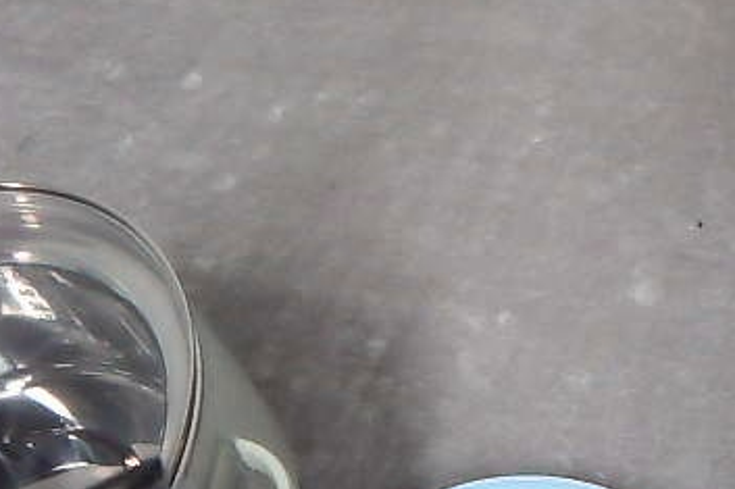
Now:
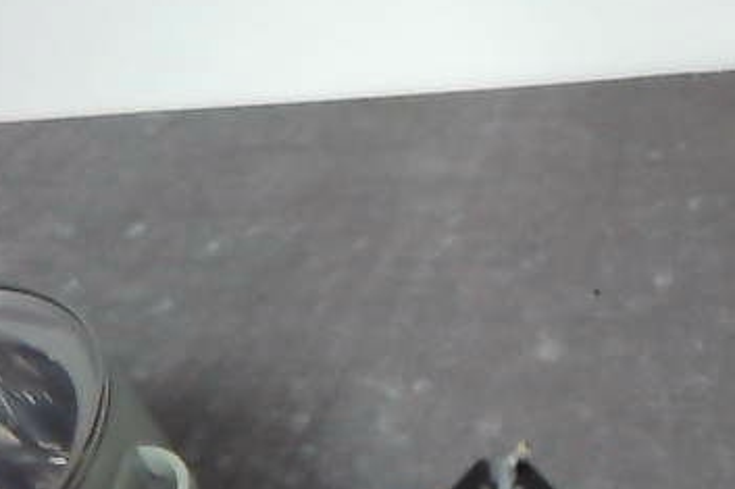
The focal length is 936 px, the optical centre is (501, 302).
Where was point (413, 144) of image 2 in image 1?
[498, 1]
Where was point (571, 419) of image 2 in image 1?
[667, 381]
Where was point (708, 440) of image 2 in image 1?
out of view
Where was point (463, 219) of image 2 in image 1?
[553, 110]
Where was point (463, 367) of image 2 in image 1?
[551, 301]
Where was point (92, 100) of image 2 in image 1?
out of view
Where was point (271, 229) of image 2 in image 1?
[340, 98]
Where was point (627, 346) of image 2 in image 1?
[732, 298]
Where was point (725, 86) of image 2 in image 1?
out of view
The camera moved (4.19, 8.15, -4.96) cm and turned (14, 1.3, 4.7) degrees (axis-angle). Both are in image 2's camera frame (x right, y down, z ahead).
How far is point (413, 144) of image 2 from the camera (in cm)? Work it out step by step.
Match in image 1: (498, 1)
Lens distortion: small
With the camera's turn undone = (498, 1) rotated by (-14, -1.3, -4.7) degrees = (463, 241)
Shift in y = 241 − 144 = 97 px
Pixels from centre = 241 − 302 = -61 px
Depth = (focal length × move down − pixels from centre × move ahead) / shift = (936 × 8.15 − (-61) × (-4.96)) / 97 = (7628.4 − 302.56) / 97 = 7325.84 / 97 = 75.5 cm
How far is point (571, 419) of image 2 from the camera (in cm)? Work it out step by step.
Match in image 1: (667, 381)
Lens distortion: small
With the camera's turn undone = (667, 381) rotated by (-14, -1.3, -4.7) degrees = (669, 606)
Shift in y = 606 − 419 = 187 px
Pixels from centre = 606 − 302 = 304 px
Depth = (focal length × move down − pixels from centre × move ahead) / shift = (936 × 8.15 − 304 × (-4.96)) / 187 = (7628.4 − (-1507.84)) / 187 = 9136.24 / 187 = 48.9 cm
